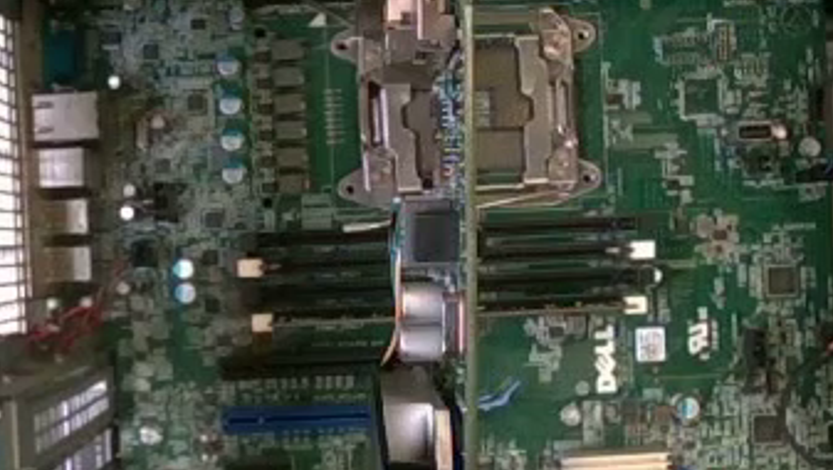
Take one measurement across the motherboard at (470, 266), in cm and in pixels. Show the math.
Real size ≈ 28.7 cm
Edge pixels: (92, 282), (830, 252)
Size in the image = √((830 − 92)² + (282 − 252)²) = 739 px
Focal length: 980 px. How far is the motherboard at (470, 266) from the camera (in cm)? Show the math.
Depth = focal length × real size ÷ size in the image = 980 × 28.7 ÷ 739 = 38.1 cm
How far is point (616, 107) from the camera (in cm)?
38.0
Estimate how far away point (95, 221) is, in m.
0.373
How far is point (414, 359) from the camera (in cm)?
16.4
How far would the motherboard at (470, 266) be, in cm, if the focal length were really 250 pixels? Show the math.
Depth = focal length × real size ÷ size in the image = 250 × 28.7 ÷ 739 = 9.7 cm
